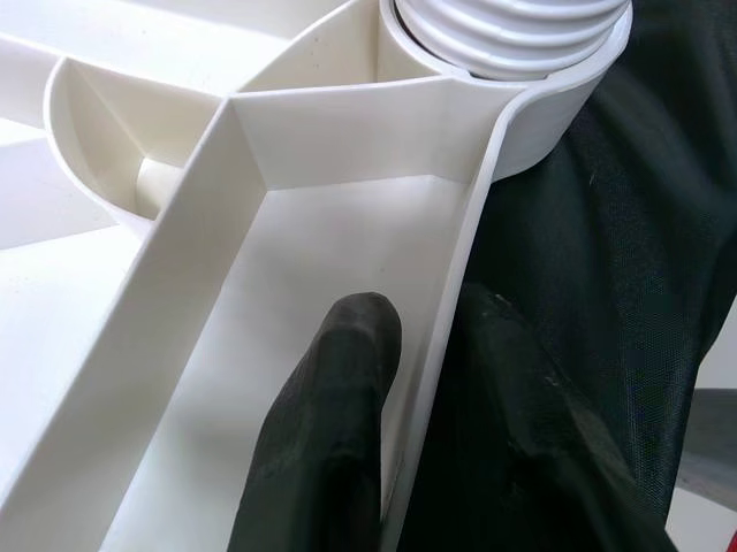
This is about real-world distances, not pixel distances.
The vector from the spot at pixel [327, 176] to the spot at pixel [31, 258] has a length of 4in.
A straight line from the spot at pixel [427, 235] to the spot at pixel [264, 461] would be 3in long.
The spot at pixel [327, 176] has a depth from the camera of 6in.
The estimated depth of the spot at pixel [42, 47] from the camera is 5in.
